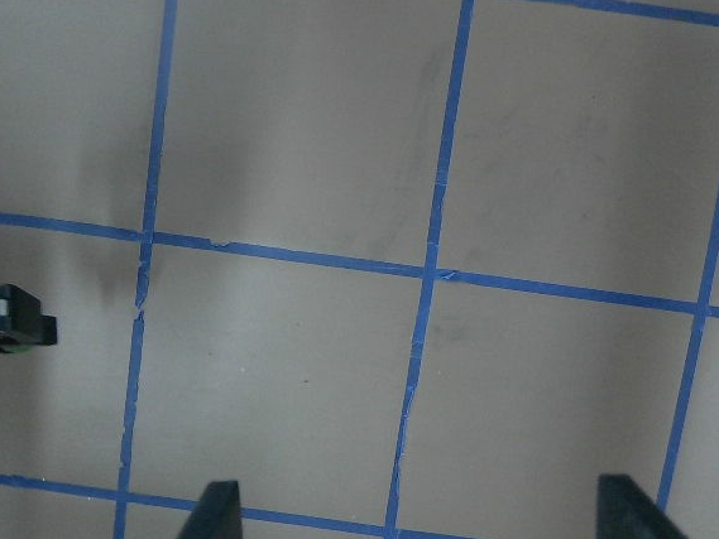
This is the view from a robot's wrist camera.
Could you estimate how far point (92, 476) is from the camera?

52.8 cm

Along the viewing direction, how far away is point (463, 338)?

50.8 cm

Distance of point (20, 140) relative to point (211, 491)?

47.0 cm

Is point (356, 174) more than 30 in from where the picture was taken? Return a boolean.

False

